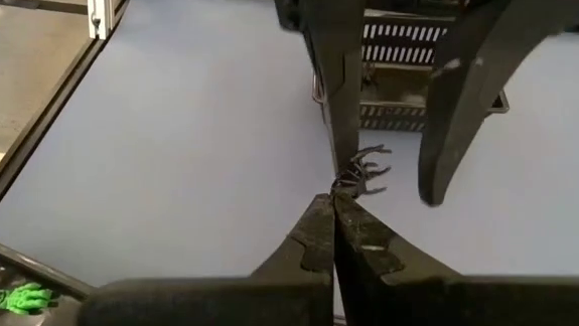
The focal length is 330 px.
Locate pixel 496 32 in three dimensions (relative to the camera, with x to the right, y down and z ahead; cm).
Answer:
(6.5, -4.1, 9.9)

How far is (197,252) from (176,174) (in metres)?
0.073

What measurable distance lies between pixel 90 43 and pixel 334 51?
0.368 m

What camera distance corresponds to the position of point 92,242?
0.859 feet

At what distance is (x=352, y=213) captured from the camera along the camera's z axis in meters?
0.089

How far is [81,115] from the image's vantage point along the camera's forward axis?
12.71 inches

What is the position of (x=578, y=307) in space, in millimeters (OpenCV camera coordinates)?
(31, 16, 35)

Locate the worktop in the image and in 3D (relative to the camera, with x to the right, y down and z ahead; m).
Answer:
[178, 130], at (-0.104, -0.031, 0.311)

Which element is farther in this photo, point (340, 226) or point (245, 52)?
point (245, 52)

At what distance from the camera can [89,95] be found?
335mm

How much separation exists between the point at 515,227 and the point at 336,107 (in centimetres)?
23.0

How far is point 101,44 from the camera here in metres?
0.367

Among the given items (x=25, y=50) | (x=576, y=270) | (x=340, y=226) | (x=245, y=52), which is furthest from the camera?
(x=25, y=50)

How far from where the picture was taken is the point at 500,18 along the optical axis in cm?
9.7

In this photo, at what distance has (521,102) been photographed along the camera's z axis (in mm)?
317

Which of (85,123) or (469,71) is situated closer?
(469,71)

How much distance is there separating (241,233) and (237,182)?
0.149 ft

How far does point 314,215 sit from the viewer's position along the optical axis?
8.7 cm
